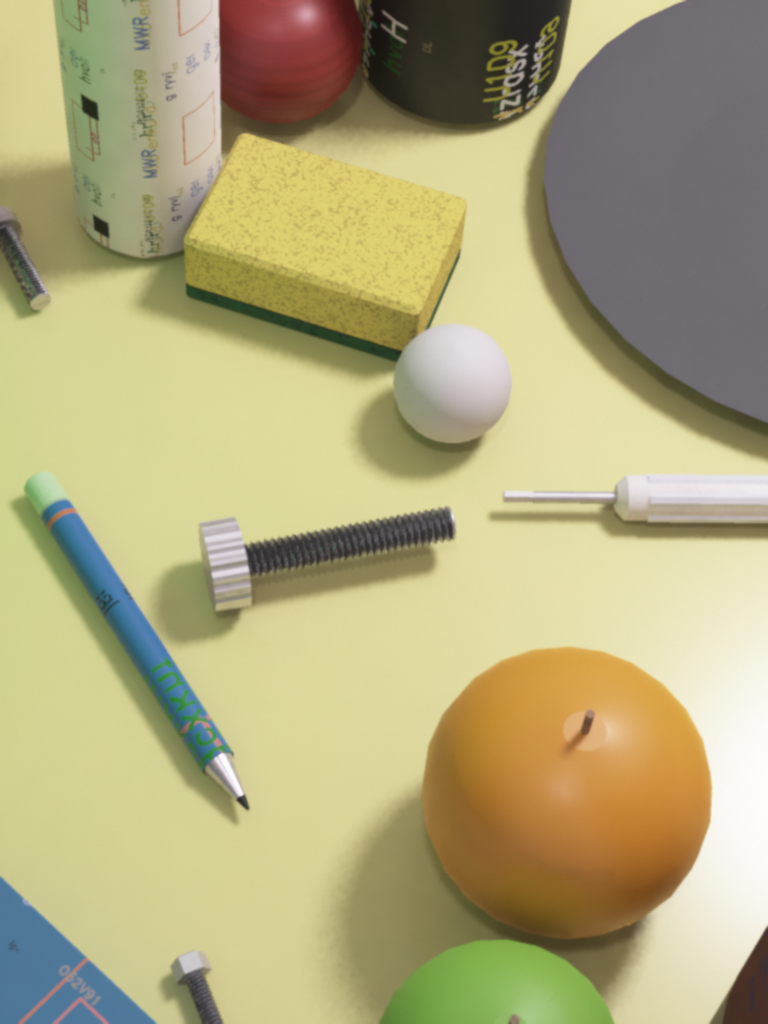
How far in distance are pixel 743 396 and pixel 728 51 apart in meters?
0.169

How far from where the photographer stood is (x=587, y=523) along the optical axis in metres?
0.665

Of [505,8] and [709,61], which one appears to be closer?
[505,8]

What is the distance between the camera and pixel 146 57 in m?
0.629

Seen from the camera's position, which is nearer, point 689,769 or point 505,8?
point 689,769

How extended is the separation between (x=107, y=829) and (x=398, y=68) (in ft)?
1.016

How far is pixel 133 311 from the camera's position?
70.3 cm

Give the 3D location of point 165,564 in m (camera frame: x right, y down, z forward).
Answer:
(-0.071, 0.017, 0.647)

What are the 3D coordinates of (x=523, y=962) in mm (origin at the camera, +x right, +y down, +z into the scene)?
(37, 118, 522)

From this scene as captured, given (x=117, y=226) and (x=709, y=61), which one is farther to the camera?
(x=709, y=61)

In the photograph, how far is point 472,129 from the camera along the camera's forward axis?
2.490ft

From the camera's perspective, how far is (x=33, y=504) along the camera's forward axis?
649 mm

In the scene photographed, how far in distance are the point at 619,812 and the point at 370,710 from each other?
11.5cm

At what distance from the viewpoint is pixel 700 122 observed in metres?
0.762

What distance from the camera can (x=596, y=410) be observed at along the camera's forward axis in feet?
2.266

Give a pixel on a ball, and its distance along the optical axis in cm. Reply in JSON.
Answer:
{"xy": [452, 383], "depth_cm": 64.9}

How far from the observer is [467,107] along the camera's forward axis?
74.5 centimetres

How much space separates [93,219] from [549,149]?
0.557 ft
